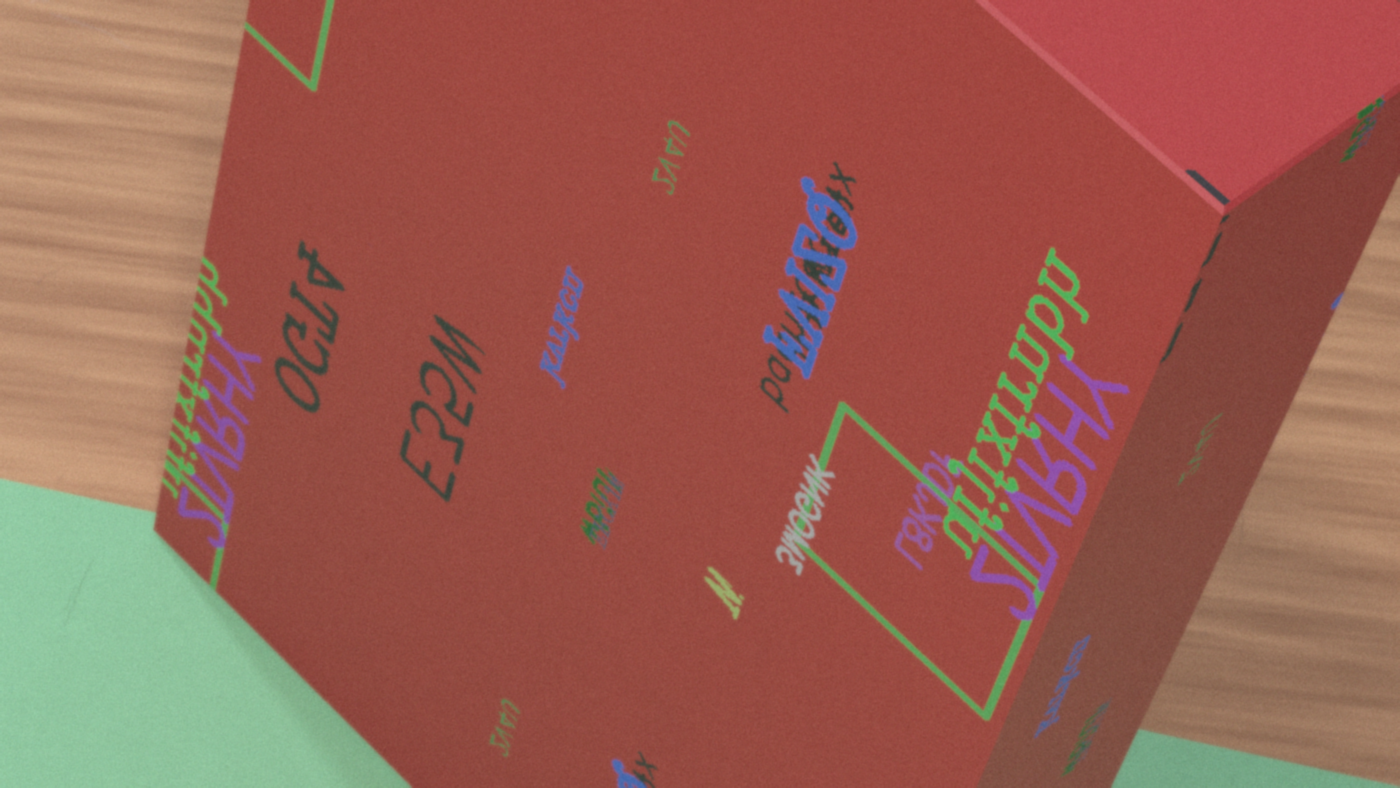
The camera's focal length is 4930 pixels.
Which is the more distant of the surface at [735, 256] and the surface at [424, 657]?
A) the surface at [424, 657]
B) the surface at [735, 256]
A

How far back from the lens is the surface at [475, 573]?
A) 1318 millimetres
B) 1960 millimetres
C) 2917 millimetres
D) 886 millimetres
D

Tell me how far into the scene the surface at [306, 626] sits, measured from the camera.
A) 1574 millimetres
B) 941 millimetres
B

